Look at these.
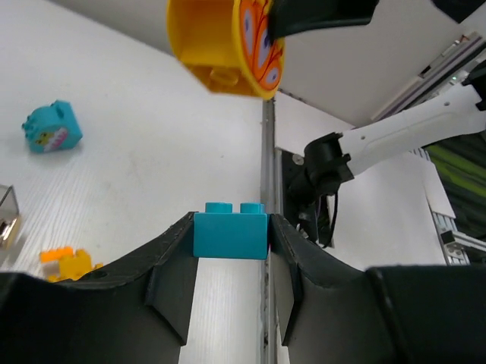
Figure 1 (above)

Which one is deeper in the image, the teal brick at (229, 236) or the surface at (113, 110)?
The surface at (113, 110)

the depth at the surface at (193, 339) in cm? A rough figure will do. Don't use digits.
Thirty-eight centimetres

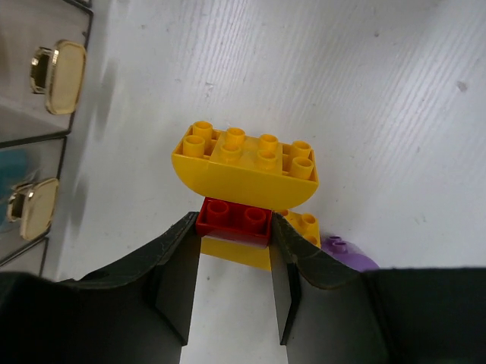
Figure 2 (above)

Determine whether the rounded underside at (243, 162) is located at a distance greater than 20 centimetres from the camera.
No

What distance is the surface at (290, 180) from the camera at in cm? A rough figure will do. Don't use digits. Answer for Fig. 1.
Sixty centimetres

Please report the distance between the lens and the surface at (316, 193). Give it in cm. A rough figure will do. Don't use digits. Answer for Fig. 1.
Fifty-four centimetres

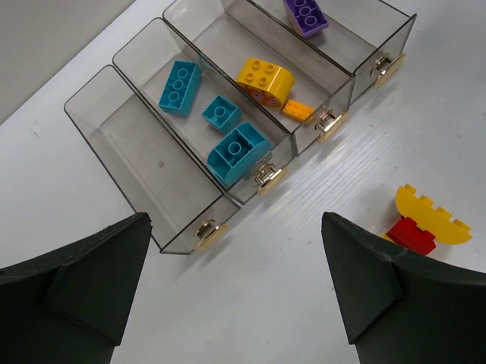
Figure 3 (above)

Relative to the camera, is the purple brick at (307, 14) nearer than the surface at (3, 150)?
Yes

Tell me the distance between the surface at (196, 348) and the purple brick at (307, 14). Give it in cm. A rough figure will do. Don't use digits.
Thirty-nine centimetres

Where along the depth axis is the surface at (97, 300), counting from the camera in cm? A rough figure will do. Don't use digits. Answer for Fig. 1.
Five centimetres

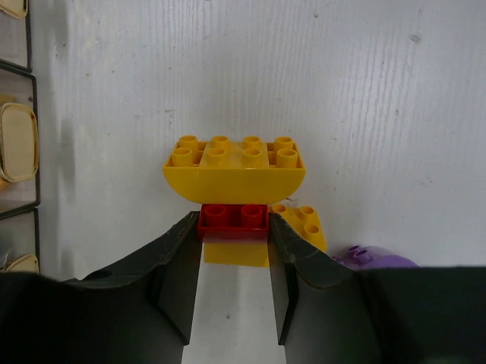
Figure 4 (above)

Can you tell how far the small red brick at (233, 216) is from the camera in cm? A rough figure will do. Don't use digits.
Fourteen centimetres

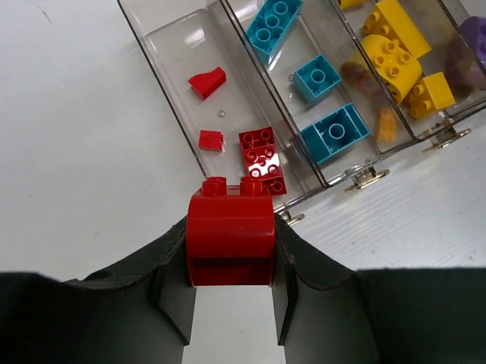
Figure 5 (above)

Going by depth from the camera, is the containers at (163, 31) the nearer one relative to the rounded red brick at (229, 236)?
No

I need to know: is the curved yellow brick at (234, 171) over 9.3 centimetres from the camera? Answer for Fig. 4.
Yes

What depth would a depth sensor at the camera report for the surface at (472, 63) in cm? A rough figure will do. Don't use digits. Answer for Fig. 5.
Twenty-four centimetres

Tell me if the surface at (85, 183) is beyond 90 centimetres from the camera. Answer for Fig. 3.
No

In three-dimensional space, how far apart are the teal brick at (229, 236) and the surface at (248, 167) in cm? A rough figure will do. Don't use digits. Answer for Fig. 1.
Forty-six centimetres

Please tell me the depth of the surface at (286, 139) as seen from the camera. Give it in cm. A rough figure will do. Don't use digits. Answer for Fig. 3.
Twenty-seven centimetres

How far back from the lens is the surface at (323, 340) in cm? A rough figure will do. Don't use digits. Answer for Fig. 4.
Five centimetres

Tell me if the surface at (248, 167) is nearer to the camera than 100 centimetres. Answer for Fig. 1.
Yes

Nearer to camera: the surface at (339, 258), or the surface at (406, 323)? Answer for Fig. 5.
The surface at (406, 323)

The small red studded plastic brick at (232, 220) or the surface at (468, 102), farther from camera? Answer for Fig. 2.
The surface at (468, 102)

